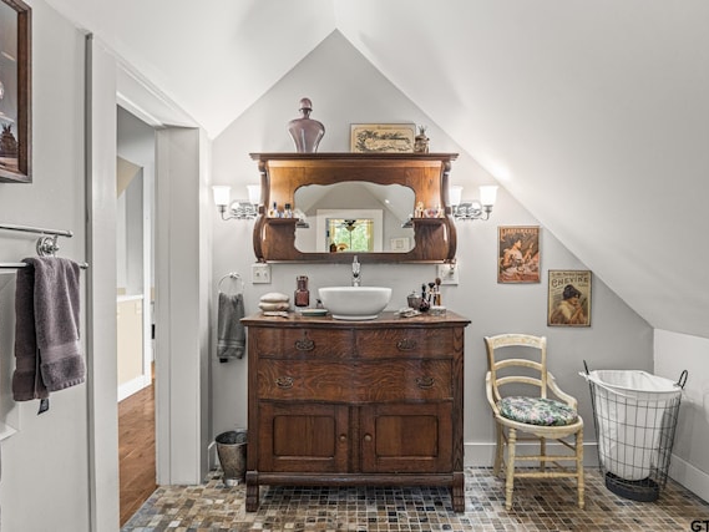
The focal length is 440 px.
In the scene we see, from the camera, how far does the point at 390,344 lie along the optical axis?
2227mm

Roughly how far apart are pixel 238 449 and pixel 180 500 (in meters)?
0.38

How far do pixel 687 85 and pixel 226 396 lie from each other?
2.67 metres

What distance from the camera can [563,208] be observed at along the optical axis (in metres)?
2.31

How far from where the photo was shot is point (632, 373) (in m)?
2.65

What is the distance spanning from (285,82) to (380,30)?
75cm

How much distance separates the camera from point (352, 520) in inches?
85.0

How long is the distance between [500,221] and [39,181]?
7.77ft

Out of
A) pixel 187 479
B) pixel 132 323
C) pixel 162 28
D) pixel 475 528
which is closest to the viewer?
pixel 162 28

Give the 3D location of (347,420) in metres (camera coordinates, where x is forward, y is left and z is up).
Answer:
(2.23, 0.04, -0.79)

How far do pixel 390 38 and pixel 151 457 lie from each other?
2.93m

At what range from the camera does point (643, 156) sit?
1.47 metres

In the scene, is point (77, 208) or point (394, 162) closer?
point (77, 208)

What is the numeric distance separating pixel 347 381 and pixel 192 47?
5.63ft

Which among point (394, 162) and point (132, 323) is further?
point (132, 323)

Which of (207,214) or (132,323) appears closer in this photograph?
(207,214)

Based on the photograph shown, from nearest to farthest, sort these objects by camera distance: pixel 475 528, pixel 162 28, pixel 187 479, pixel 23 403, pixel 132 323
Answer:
1. pixel 23 403
2. pixel 162 28
3. pixel 475 528
4. pixel 187 479
5. pixel 132 323

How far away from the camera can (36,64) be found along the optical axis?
1.26m

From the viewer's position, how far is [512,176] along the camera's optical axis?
8.26ft

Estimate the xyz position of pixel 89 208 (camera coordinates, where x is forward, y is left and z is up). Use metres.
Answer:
(1.49, 0.90, 0.19)

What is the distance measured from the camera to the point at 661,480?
237 centimetres

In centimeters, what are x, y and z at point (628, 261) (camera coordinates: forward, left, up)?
(223, -139, 2)

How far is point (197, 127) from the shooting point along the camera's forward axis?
2.49m
